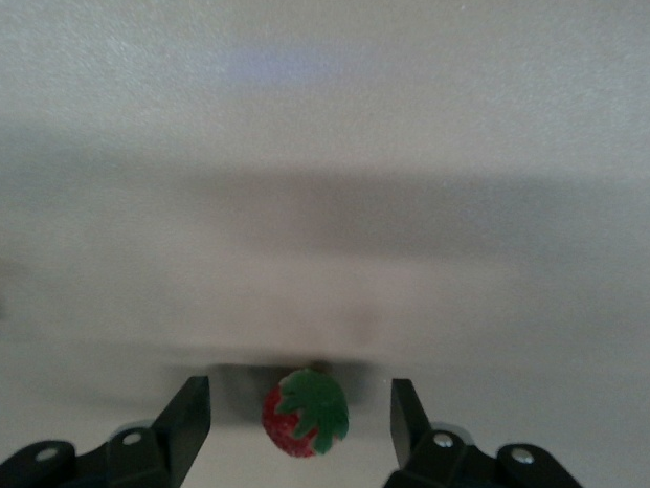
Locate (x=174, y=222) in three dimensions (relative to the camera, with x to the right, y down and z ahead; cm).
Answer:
(-5.3, -0.8, 14.3)

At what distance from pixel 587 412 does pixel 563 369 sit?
2.6 cm

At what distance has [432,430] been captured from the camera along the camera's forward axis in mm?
114

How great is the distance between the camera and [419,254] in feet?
0.489

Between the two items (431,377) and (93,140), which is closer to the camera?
(93,140)

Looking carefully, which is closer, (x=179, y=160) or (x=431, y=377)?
(x=179, y=160)

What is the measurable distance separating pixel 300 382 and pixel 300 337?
0.017m

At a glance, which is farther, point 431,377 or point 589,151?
point 431,377

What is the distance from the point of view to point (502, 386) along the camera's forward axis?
16.6 cm

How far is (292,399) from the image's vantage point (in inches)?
5.72

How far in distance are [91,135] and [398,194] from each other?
105 mm

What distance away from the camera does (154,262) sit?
14.7 cm

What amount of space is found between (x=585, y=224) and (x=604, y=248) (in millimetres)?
13

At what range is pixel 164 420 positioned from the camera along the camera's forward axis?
0.123m

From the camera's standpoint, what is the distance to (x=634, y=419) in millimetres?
172

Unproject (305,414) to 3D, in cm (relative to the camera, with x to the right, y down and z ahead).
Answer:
(-0.7, 6.0, 14.3)

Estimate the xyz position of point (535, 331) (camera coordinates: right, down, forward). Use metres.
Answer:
(0.084, 0.035, 0.159)

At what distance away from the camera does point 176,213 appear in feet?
0.467

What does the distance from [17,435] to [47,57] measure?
0.147m

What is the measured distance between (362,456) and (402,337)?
0.192ft

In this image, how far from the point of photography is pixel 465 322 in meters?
0.157
